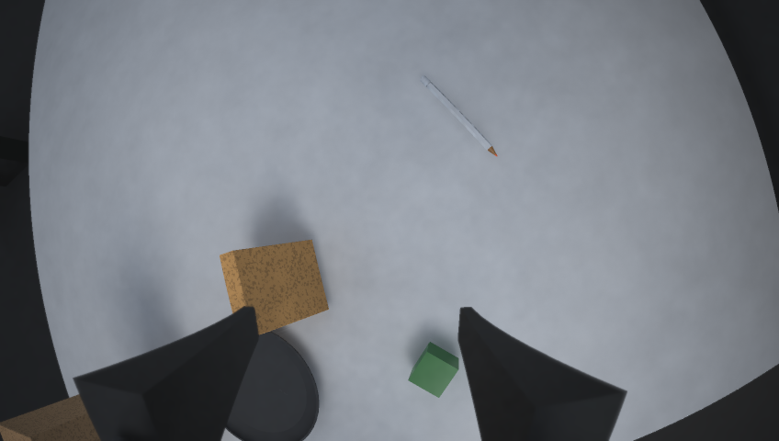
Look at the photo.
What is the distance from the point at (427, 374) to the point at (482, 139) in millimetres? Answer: Approximately 235 millimetres
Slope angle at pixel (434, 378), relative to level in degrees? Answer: Approximately 0 degrees
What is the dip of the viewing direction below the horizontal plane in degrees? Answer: Approximately 79 degrees
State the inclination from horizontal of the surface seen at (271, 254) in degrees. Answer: Approximately 70 degrees
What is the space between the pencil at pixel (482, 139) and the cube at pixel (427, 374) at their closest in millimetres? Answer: Approximately 199 millimetres
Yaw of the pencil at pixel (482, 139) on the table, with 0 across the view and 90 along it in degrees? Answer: Approximately 50 degrees
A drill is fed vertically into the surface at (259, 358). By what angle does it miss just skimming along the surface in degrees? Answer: Approximately 90 degrees
